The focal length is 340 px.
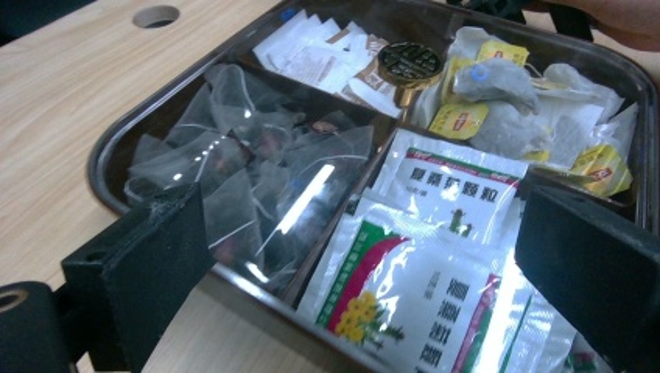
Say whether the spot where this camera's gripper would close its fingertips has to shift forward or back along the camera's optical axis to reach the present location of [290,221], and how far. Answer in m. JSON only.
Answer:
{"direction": "forward", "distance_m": 0.049}

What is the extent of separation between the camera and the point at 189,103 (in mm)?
200

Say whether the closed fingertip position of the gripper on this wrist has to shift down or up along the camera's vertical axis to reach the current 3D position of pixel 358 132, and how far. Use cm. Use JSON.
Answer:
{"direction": "up", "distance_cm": 3.4}

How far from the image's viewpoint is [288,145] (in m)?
0.19

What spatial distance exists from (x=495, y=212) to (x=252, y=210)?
0.11 meters

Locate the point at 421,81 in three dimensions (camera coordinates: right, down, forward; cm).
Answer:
(4.2, -4.8, 15.3)

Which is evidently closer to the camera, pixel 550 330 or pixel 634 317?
pixel 634 317

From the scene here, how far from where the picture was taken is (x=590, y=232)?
69mm

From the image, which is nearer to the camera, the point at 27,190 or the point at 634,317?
the point at 634,317

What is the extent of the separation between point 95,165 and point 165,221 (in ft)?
0.39

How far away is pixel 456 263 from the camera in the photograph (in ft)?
0.44

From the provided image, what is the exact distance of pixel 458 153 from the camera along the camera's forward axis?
0.18m

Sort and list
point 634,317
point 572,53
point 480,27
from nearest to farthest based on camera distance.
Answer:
point 634,317, point 572,53, point 480,27

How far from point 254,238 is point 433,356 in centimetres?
8.7

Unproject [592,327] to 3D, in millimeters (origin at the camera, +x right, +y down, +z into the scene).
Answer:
(56, 30, 70)

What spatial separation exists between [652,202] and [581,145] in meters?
0.05

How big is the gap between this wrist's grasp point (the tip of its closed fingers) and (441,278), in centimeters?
5.0

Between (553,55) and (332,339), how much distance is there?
0.24m

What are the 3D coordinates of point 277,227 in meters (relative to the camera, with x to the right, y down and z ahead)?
(-0.024, 0.020, 0.160)

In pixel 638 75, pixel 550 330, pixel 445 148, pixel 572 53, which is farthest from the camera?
pixel 572 53

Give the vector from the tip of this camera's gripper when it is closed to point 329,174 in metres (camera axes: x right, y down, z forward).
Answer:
(-0.010, -0.012, 0.057)

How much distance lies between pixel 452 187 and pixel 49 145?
28.8cm

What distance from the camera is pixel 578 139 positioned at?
19.8 centimetres

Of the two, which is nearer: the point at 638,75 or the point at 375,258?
the point at 375,258

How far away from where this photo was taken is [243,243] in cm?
14.8

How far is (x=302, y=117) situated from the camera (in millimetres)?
212

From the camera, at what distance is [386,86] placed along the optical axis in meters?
0.24
